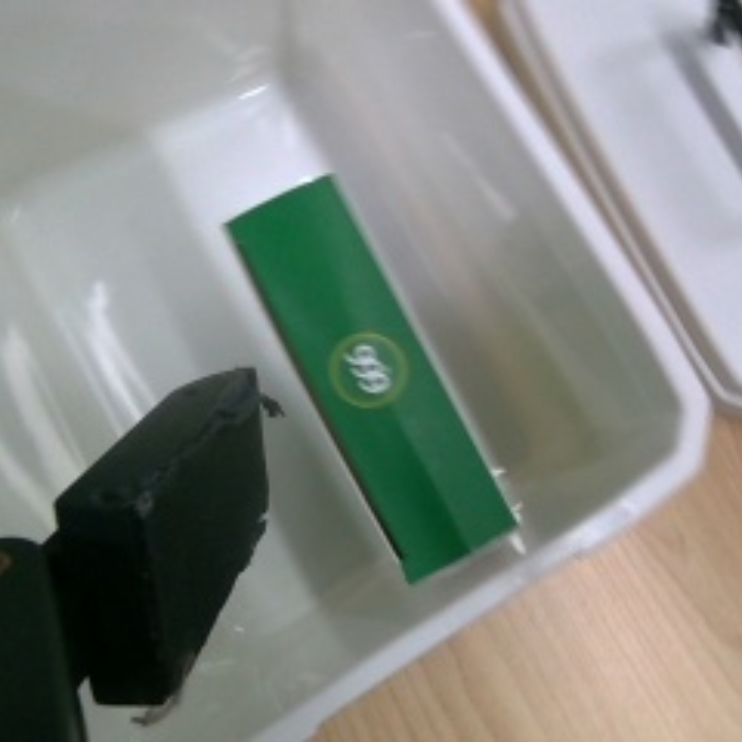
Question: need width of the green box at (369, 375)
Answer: 26 millimetres.

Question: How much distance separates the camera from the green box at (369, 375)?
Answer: 147 millimetres.

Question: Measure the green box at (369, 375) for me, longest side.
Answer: 89 millimetres.

